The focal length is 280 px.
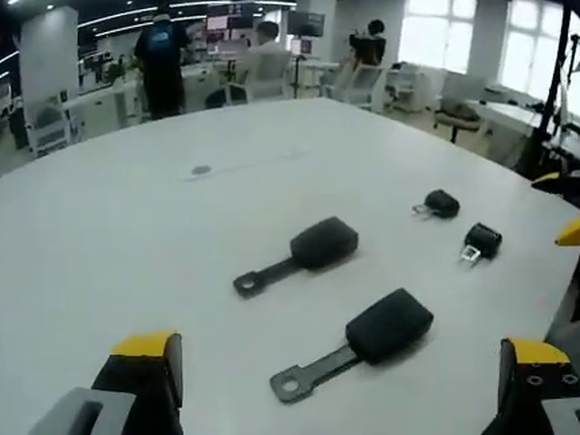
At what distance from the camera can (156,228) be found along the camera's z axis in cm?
39.8

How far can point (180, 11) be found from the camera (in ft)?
14.640

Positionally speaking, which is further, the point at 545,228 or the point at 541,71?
the point at 541,71

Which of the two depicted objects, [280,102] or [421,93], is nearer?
[280,102]

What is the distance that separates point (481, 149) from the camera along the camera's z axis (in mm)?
1902

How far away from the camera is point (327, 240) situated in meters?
0.329

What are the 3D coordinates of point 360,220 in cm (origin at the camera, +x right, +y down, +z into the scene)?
(10.4, 0.4, 40.9)

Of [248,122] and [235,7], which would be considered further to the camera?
[235,7]

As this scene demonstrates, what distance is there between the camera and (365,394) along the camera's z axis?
19.7cm

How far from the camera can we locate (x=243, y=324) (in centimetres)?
26.4

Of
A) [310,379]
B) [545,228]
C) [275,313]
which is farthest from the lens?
[545,228]

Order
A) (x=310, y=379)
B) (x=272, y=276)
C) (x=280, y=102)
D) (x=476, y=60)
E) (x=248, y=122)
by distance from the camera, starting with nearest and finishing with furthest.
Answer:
(x=310, y=379), (x=272, y=276), (x=248, y=122), (x=280, y=102), (x=476, y=60)

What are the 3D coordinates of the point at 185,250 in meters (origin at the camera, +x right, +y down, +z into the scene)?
(-0.139, 0.044, 0.355)

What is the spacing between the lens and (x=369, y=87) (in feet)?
8.782

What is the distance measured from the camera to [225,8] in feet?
8.780

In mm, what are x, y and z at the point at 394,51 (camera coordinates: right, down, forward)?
(1874, -3170, 4442)

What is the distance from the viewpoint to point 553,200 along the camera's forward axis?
0.452m

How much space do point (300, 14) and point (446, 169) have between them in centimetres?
372.5

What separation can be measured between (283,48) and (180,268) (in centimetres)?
259.7

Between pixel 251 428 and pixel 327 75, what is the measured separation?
374.1cm

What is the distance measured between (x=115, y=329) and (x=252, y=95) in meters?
2.527

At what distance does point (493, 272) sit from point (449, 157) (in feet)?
1.435

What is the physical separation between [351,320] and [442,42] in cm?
503.3
